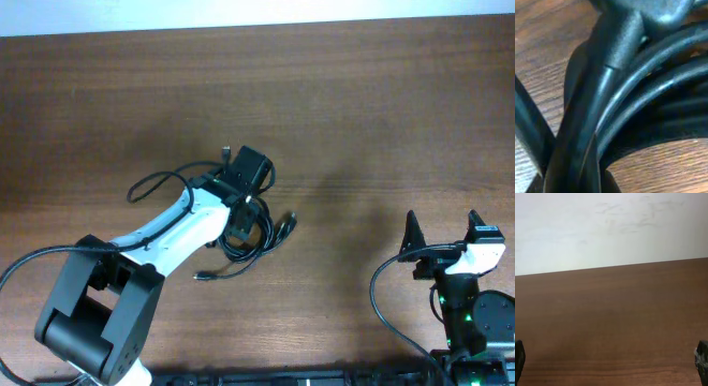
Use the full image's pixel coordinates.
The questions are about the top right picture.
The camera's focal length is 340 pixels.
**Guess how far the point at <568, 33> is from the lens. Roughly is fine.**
100 mm.

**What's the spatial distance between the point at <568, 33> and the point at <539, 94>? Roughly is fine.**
22 mm.

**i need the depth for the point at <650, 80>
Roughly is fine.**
86 mm.

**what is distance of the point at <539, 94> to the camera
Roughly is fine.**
108 mm.

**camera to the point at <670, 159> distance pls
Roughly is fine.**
109 mm.

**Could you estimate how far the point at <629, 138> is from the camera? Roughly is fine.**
90 mm.

